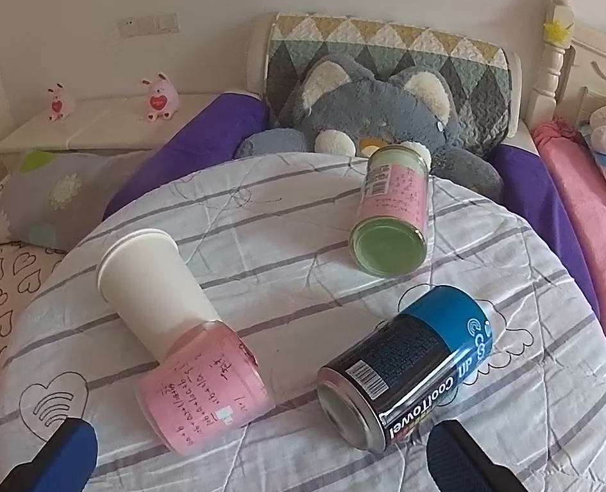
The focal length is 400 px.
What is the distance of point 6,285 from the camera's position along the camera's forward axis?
880 mm

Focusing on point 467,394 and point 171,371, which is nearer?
point 171,371

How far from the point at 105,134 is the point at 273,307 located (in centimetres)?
111.3

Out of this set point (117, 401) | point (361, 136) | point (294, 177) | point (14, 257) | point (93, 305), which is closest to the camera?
point (117, 401)

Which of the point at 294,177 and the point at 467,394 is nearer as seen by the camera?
the point at 467,394

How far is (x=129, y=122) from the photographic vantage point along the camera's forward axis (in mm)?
1195

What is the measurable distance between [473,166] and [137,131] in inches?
37.41

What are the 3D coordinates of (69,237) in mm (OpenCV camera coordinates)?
(-629, -44, 946)

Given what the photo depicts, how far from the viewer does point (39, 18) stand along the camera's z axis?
1.18 m

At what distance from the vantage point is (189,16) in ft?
3.73

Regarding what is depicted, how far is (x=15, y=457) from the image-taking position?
0.20 metres

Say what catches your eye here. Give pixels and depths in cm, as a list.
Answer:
- cup (158,291): 25.0 cm
- blue can (407,368): 20.7 cm
- pink can (206,395): 19.4 cm

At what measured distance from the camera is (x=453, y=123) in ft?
2.92

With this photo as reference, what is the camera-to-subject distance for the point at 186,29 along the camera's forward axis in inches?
45.94

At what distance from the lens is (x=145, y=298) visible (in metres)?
0.25

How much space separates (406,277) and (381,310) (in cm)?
4.5

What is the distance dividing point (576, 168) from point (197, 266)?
3.260 feet

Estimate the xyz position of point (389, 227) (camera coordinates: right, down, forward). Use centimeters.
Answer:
(6.8, -1.5, 30.6)
